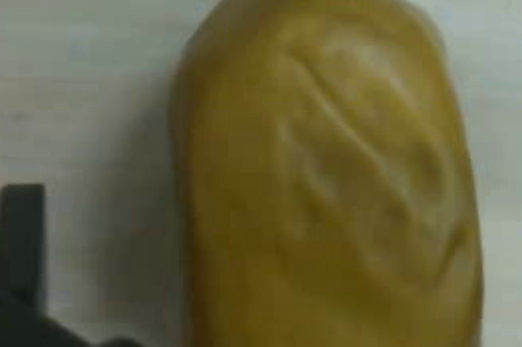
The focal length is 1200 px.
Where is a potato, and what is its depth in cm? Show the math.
Position in the image: (322, 155)
Edge pixels: (181, 197), (472, 173)
Span in the image = √((472 - 181)² + (197 - 173)²) = 292 px
Real span ≈ 4.8 cm
Distance from the camera = focal length · real span / span in the image = 1200 · 4.8 / 292 = 19.7 cm
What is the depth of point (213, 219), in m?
0.198
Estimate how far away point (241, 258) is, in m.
0.195
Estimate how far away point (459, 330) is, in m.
0.192
